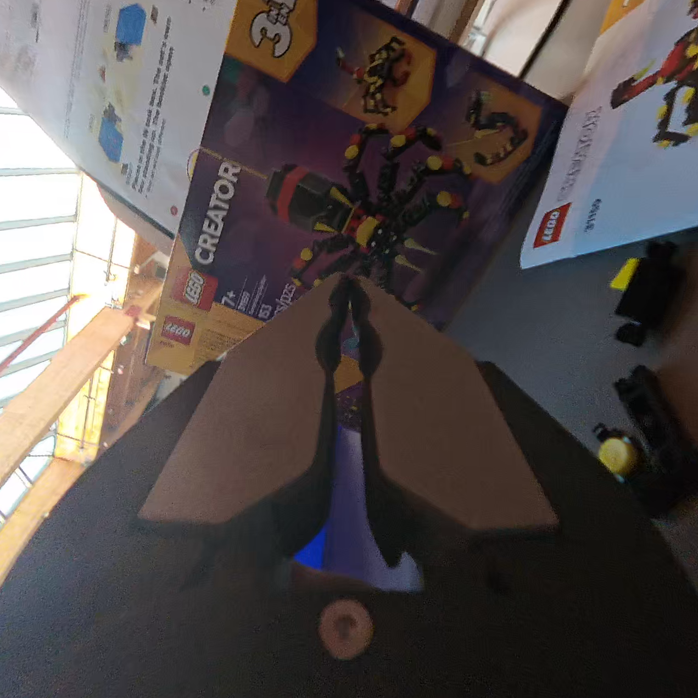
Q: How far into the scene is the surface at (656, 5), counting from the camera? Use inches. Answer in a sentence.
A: The z-distance from the camera to the surface at (656, 5) is 5.8 in.
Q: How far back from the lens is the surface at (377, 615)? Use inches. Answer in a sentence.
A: The estimated depth of the surface at (377, 615) from the camera is 2.1 in.
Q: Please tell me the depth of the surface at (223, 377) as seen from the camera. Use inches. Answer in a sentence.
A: From where the picture was taken, the surface at (223, 377) is about 3.6 in away.
